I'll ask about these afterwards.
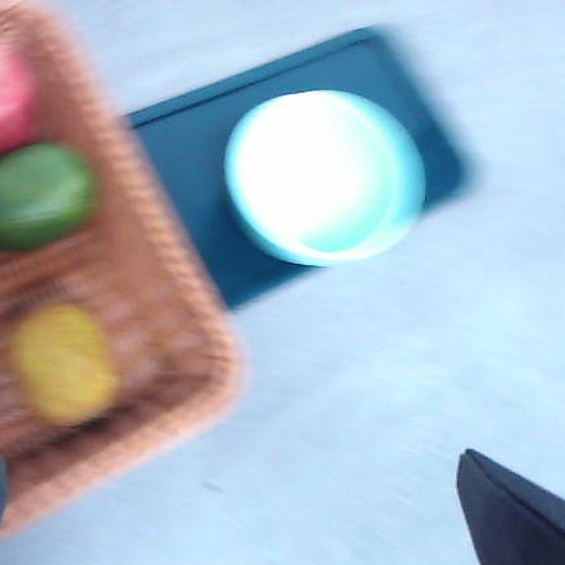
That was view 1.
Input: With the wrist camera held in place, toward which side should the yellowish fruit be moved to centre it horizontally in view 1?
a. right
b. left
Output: a.
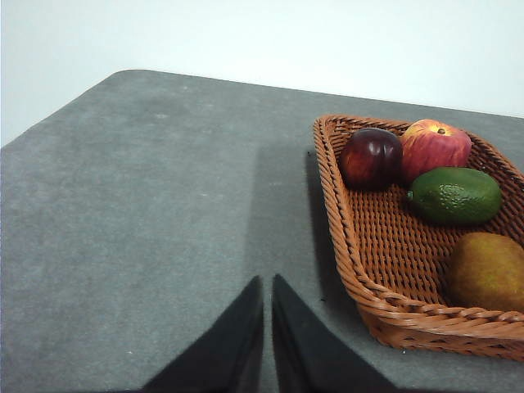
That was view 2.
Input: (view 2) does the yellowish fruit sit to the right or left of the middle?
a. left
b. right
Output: b.
